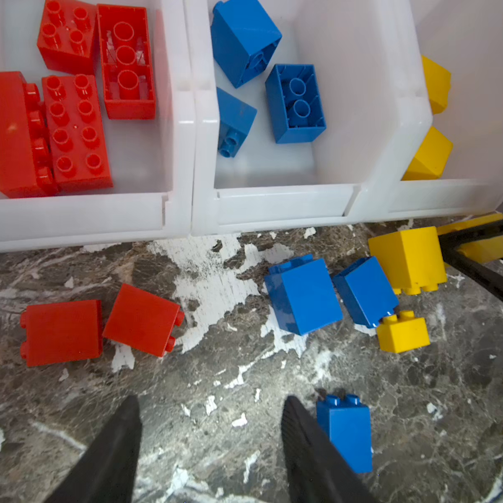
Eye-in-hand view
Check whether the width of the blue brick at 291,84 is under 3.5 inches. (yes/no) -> Yes.
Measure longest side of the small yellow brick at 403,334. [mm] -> 36 millimeters.
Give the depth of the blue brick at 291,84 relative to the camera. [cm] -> 21.0 centimeters.
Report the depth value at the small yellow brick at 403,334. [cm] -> 20.9 centimeters.
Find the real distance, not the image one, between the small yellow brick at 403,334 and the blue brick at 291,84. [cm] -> 19.2 centimeters.
